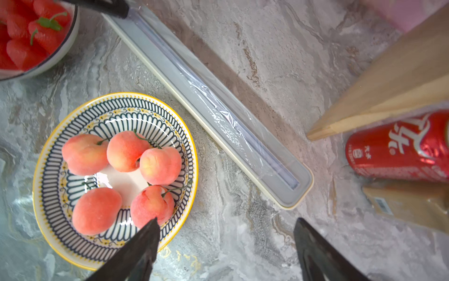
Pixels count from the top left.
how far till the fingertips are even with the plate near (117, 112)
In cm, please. 16.1 centimeters
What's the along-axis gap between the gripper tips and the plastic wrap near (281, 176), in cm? 7.6 centimeters
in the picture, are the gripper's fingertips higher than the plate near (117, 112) no
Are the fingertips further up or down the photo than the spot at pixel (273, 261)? up
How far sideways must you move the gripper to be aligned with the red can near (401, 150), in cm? 17.9 centimeters right
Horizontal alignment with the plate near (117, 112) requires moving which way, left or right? left
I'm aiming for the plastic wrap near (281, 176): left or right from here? right
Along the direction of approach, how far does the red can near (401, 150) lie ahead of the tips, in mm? 77 millimeters
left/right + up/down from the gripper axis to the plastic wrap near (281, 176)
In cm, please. 6.2 centimeters right, 2.5 centimeters down
